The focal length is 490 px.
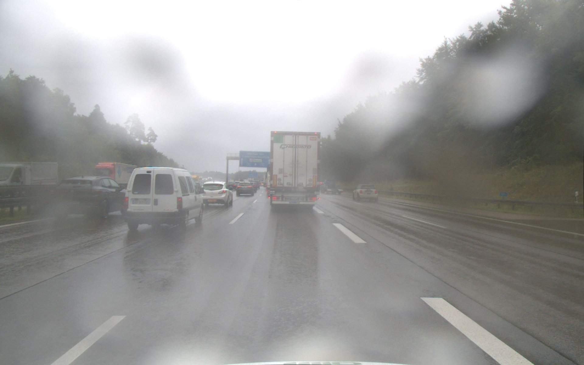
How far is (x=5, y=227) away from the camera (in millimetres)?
16048

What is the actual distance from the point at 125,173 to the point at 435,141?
203 ft

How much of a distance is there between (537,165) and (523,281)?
31470 millimetres

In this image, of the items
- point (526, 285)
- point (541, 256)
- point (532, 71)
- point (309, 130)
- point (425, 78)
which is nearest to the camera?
point (526, 285)

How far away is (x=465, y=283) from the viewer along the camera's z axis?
7.56 metres

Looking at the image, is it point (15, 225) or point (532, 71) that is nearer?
point (15, 225)

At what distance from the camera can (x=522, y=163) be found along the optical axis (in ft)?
120

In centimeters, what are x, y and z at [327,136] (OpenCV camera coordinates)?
(159, -213, 2548)

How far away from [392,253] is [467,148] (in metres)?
48.6

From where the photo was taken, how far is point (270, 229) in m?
25.3

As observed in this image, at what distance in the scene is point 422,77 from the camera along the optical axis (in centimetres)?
6939

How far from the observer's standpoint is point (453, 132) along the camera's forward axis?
6069 cm

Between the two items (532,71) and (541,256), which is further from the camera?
(532,71)

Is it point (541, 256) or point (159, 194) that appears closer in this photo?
point (541, 256)

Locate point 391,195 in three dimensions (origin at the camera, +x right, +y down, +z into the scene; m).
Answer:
(11.82, 1.86, 61.57)

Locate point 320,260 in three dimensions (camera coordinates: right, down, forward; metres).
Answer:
(1.24, 3.98, 25.40)

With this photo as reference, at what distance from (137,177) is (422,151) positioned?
217ft

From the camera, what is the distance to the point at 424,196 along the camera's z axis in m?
50.7

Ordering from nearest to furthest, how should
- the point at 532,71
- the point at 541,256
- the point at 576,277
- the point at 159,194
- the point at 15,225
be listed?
the point at 576,277, the point at 541,256, the point at 159,194, the point at 15,225, the point at 532,71

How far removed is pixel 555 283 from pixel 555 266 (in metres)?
1.73

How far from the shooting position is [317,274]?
2536cm

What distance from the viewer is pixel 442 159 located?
6932 cm

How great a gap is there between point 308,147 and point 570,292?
18855 mm
